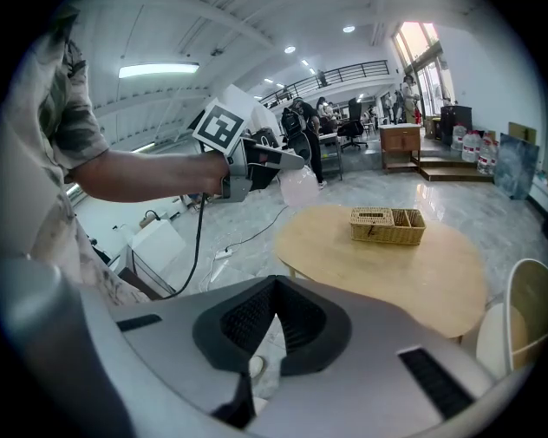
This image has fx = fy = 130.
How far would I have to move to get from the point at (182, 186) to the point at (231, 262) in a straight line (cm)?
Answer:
141.0
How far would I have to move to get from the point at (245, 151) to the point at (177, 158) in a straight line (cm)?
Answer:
11.9
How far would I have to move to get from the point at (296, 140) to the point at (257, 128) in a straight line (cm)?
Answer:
297.1
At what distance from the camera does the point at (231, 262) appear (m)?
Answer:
1.452
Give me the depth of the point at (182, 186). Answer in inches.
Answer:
8.0
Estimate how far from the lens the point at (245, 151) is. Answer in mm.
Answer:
195
